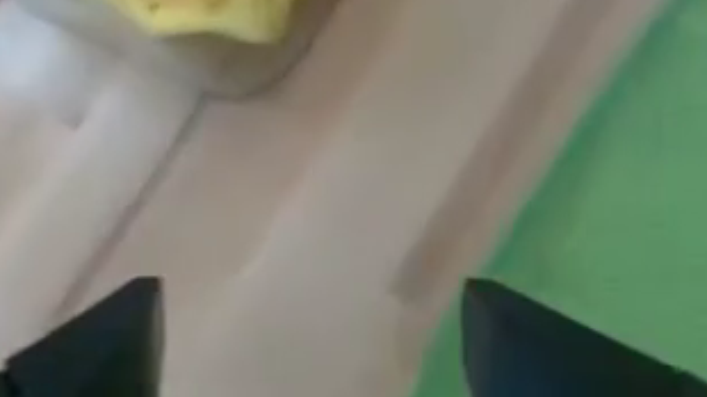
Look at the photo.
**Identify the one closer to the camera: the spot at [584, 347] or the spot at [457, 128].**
the spot at [584, 347]

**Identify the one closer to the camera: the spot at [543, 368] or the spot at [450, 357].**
the spot at [543, 368]

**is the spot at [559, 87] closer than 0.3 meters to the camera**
yes

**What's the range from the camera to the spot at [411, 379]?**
0.220 meters

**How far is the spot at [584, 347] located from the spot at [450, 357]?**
0.138 meters

